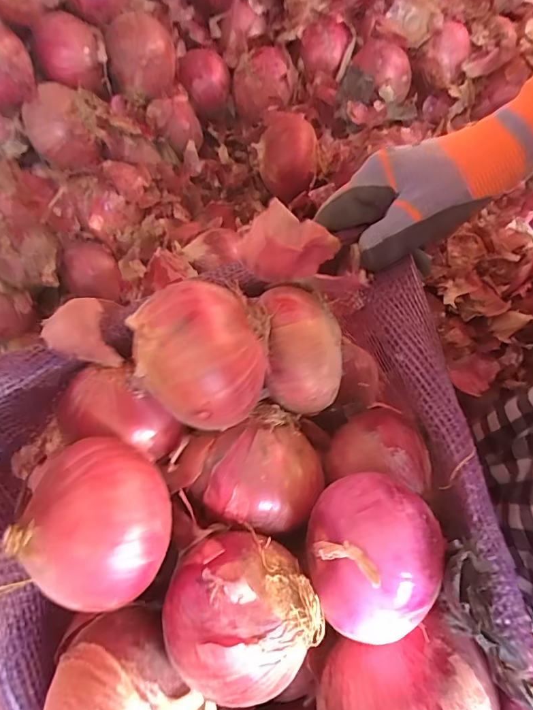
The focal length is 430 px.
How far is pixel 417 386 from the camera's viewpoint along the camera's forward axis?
0.791 feet

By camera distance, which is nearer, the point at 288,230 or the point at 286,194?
the point at 288,230

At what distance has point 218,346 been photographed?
0.202 m

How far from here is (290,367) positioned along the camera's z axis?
9.46 inches

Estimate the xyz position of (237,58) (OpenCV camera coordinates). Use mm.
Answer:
(-34, -364, 579)

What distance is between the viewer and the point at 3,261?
0.467m

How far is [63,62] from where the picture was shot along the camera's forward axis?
493 mm

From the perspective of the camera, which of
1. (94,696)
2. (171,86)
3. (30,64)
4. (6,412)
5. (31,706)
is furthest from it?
(171,86)

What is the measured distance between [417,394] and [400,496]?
2.54 inches

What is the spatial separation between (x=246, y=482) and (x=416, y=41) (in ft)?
2.011

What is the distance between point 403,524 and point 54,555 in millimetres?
151

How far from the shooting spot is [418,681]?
18.7cm

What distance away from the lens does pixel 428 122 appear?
60.8 centimetres

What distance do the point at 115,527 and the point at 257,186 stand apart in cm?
49.0

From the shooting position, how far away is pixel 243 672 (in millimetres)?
171

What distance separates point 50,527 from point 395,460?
183mm

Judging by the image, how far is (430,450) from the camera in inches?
10.15

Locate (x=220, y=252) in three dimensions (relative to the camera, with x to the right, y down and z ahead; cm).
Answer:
(-5.0, -11.0, 49.2)

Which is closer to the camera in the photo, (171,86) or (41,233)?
(41,233)

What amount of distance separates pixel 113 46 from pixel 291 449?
497 millimetres

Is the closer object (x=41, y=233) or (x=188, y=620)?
(x=188, y=620)

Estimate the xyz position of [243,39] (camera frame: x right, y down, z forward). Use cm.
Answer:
(-2.7, -38.7, 58.0)

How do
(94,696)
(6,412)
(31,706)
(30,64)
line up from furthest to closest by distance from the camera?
1. (30,64)
2. (6,412)
3. (31,706)
4. (94,696)
